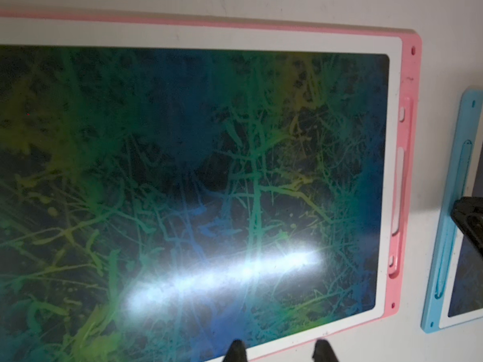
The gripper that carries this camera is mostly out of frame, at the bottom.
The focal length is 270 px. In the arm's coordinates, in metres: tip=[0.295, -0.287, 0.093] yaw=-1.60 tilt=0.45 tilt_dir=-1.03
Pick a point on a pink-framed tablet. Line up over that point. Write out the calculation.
Pink-framed tablet: pixel (152, 196)
Spot straight below the gripper: (234, 262)
Offset right in the picture ≈ -0.041 m
Offset up in the picture ≈ 0.042 m
Picture right, in the arm's axes = (cos(yaw), sin(yaw)) = (cos(-1.60), sin(-1.60)) = (-0.029, -1.000)
Picture up, in the arm's axes = (-sin(yaw), cos(yaw)) = (1.000, -0.029)
Move = offset right · picture right + offset up · picture up = -0.041 · (-0.029, -1.000) + 0.042 · (1.000, -0.029) = (0.043, 0.040) m
New position = tip + move = (0.295, -0.287) + (0.043, 0.040) = (0.338, -0.247) m
Distance to move = √(0.043² + 0.040²) = 0.059 m
Already lined up (within 0.02 m)? 0.059 ≥ 0.02, so no
